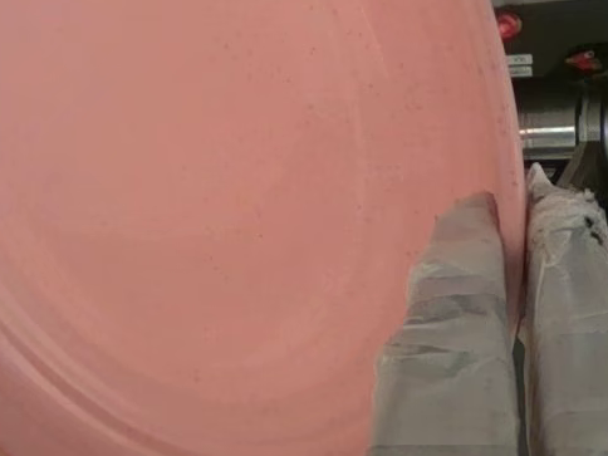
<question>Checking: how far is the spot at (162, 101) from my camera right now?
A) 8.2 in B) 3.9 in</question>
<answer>A)</answer>
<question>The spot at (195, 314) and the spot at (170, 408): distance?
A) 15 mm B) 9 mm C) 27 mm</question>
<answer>C)</answer>
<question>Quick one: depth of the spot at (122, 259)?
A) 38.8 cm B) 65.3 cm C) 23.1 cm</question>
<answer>C)</answer>
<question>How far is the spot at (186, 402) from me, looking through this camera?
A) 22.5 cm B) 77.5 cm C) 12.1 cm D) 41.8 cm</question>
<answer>A)</answer>
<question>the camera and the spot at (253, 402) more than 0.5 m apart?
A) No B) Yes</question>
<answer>A)</answer>
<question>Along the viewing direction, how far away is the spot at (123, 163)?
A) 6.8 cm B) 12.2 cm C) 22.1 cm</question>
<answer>C)</answer>
